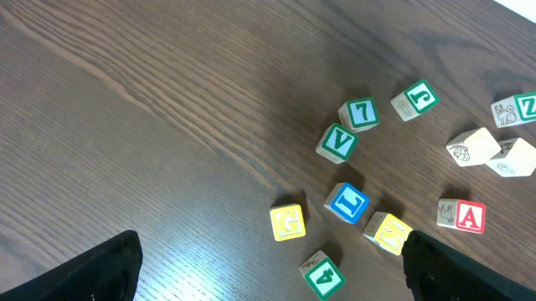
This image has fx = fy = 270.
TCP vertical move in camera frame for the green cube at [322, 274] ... Down
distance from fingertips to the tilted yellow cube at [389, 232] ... 21 centimetres
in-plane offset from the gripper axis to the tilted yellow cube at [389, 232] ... Right 12 centimetres; down 12 centimetres
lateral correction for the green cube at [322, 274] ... Right 5 centimetres
